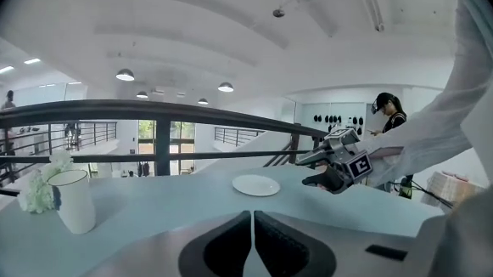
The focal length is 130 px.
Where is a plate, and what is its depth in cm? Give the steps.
Location: (250, 185)
Opposite edges: (233, 185), (279, 185)
Size in the image = 279 - 233 = 46 px
True size ≈ 15.5 cm
Depth = focal length * true size / size in the image = 130 * 15.5 / 46 = 43.8 cm
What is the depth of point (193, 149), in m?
6.893
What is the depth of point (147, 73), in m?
4.063
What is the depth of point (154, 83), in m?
4.747
